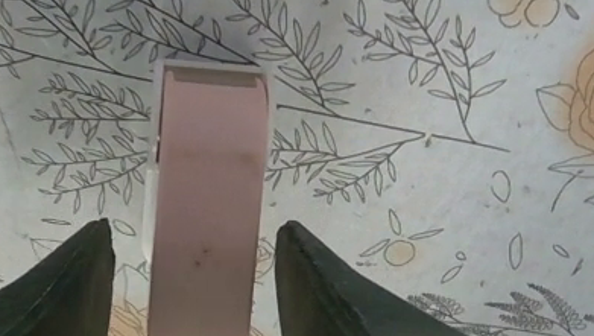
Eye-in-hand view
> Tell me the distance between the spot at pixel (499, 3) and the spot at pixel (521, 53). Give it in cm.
1.5 centimetres
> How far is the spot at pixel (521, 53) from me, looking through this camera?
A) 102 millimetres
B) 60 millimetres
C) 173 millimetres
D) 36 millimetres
C
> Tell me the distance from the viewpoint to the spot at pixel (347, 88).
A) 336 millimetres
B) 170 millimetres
B
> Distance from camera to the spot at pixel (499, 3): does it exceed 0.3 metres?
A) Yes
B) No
B
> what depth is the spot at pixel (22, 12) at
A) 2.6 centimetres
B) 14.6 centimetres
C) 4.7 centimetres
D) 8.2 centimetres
B
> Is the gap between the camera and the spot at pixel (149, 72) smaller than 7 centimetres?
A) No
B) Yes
A
